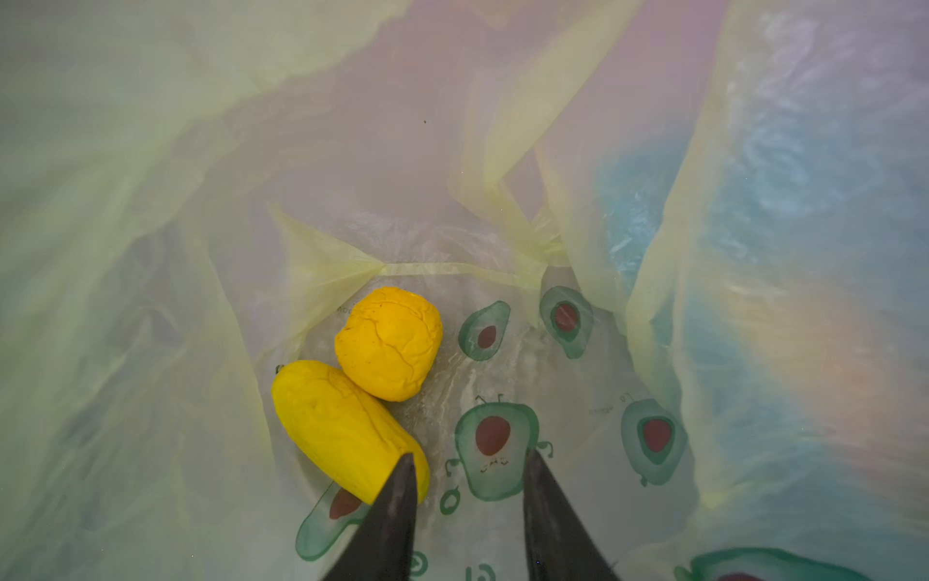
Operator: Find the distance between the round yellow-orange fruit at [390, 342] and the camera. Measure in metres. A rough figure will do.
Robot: In this image, the depth of the round yellow-orange fruit at [390, 342] is roughly 0.21 m.
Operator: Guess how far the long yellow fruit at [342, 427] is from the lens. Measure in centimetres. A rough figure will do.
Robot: Looking through the camera, the long yellow fruit at [342, 427] is about 19 cm away.
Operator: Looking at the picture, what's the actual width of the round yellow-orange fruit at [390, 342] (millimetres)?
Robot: The round yellow-orange fruit at [390, 342] has a width of 62 mm.
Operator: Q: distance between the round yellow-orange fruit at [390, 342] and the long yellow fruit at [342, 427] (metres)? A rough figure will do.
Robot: The 3D distance between the round yellow-orange fruit at [390, 342] and the long yellow fruit at [342, 427] comes to 0.05 m.
